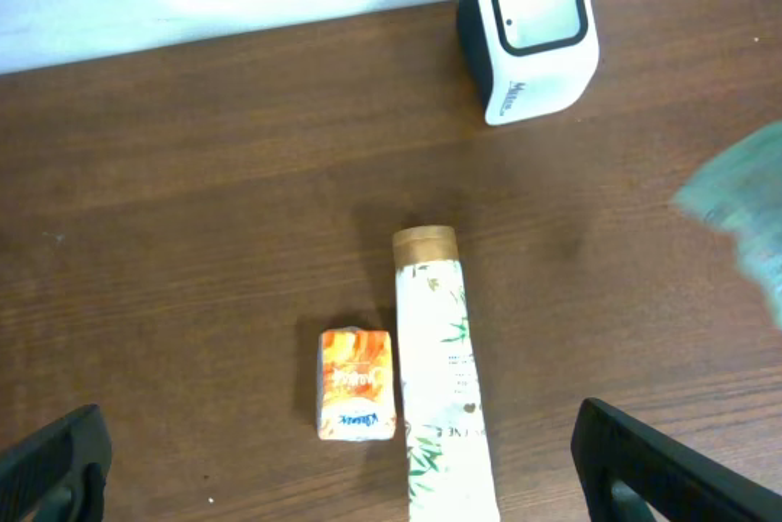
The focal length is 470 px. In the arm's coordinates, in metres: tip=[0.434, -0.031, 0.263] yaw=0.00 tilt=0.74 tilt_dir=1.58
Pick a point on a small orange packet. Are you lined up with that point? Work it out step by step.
Small orange packet: at (358, 418)
Where the gripper would land if lowered straight down: (343, 409)
Gap right in the image ≈ 0.011 m
Gap up in the image ≈ -0.006 m
Image right, in the arm's axes = (cos(yaw), sin(yaw)) = (cos(0.00), sin(0.00)) = (1.000, 0.000)
Image up, in the arm's axes = (-sin(yaw), cos(yaw)) = (0.000, 1.000)
Move = gap right · image right + gap up · image up = 0.011 · (1.000, 0.000) + (-0.006) · (0.000, 1.000) = (0.011, -0.006) m
Target = tip + move = (0.434, -0.031) + (0.011, -0.006) = (0.445, -0.037) m
Distance to move = √(0.011² + (-0.006)²) = 0.013 m
Lined up (within 0.02 m)? 0.013 < 0.02, so yes
